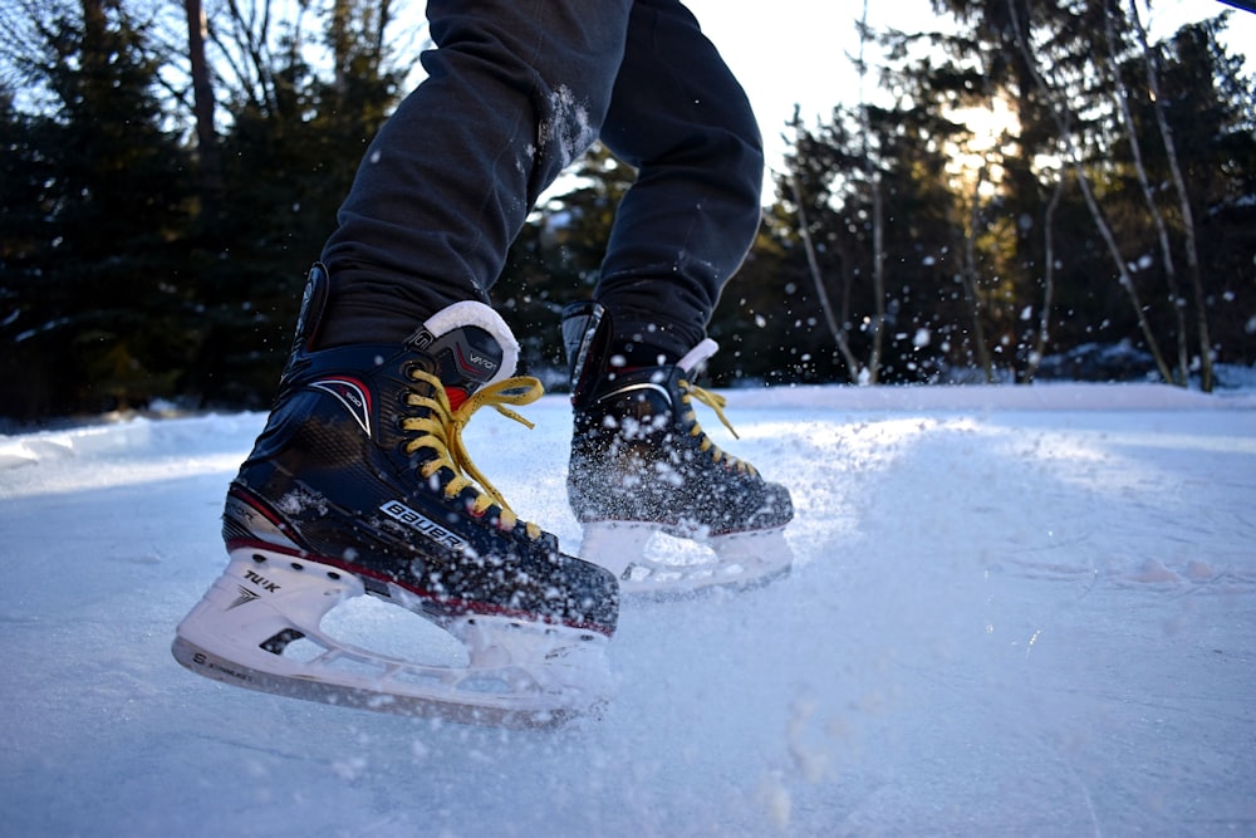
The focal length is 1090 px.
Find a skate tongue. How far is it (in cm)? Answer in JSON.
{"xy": [467, 348], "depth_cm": 72.5}
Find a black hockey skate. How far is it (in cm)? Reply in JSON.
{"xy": [400, 540], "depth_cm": 66.3}
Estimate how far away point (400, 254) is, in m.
0.703
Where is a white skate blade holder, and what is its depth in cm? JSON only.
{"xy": [338, 672], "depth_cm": 61.5}
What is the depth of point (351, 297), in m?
0.707
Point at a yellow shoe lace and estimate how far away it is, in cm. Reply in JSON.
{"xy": [451, 437], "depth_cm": 73.2}
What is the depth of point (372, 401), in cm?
68.3
